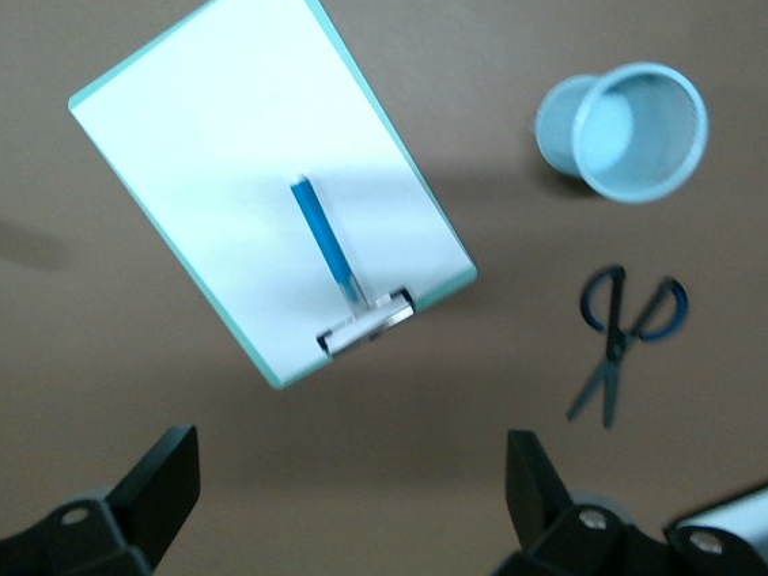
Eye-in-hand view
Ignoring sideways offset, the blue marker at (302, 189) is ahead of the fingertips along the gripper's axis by 0.286 m.
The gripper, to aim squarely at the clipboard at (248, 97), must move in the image up.
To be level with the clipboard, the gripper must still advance 0.289 m.
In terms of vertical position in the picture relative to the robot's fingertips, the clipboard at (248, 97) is further up.
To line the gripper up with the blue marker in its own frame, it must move 0.080 m up.
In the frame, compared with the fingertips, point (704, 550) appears lower.
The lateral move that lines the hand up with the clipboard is 0.105 m left.
